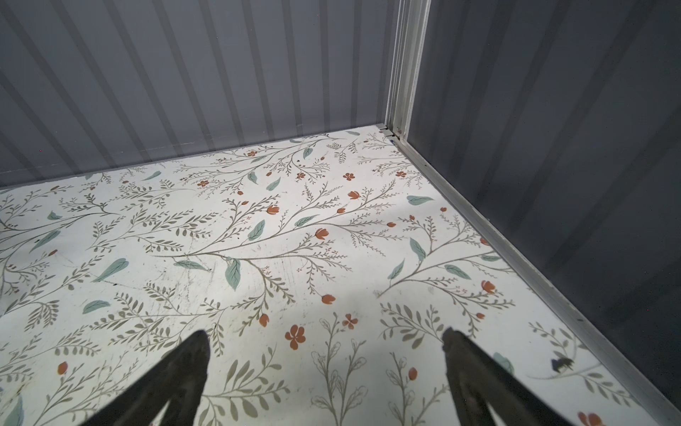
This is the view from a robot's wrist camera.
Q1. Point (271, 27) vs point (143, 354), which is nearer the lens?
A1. point (143, 354)

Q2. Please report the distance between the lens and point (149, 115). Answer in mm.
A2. about 388 millimetres

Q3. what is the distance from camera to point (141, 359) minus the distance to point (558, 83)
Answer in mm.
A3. about -32 millimetres

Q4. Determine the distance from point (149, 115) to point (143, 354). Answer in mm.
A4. about 351 millimetres

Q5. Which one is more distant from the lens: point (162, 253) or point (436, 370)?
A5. point (162, 253)

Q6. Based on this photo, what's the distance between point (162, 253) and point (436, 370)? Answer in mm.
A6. about 280 millimetres

